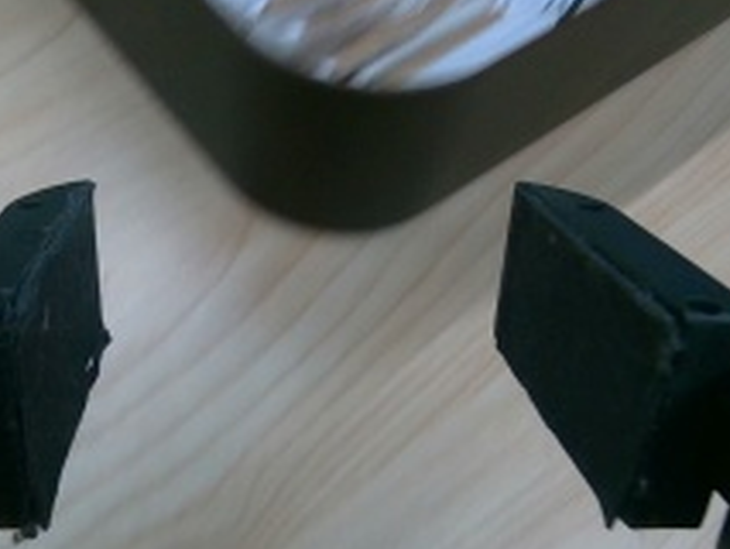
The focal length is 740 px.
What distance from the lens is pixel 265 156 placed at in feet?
0.644

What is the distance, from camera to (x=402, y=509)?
182 mm

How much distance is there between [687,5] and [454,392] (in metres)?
0.143

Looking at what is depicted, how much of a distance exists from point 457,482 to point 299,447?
3.9 cm

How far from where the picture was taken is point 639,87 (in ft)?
0.880

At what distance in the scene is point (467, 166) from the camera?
220 millimetres

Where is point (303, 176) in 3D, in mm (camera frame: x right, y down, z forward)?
(-17, -26, 196)

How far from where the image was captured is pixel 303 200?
8.05 inches

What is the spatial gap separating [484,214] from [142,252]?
0.102 m

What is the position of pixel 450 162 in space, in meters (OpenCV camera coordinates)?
(0.022, -0.030, 0.208)

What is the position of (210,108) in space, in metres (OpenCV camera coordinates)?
(-0.044, -0.047, 0.204)

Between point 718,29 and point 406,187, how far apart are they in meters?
0.159

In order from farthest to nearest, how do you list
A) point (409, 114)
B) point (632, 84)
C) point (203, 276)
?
point (632, 84) > point (203, 276) > point (409, 114)

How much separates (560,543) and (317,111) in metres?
0.117

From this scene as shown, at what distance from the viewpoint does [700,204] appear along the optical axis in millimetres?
246

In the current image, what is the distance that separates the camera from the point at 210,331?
0.636 feet

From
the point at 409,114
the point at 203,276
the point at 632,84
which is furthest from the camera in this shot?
the point at 632,84

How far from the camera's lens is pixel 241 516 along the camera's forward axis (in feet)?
0.569

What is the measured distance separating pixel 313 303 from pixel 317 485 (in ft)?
0.160

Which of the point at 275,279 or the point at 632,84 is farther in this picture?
the point at 632,84

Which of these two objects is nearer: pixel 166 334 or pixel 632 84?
pixel 166 334

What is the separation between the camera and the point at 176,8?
19.2 centimetres
